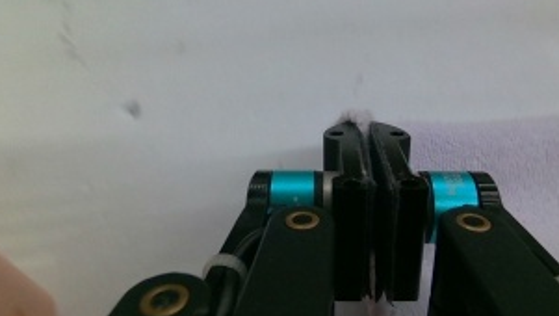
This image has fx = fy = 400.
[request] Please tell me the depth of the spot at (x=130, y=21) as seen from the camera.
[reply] Depth: 17 centimeters.
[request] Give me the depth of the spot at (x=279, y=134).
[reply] Somewhere near 14 centimeters.
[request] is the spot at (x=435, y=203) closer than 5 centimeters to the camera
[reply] no
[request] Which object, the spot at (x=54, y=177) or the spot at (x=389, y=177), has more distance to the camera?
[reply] The spot at (x=54, y=177) is the farther one.
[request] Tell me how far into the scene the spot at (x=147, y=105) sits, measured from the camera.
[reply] I'd estimate 15 centimeters.
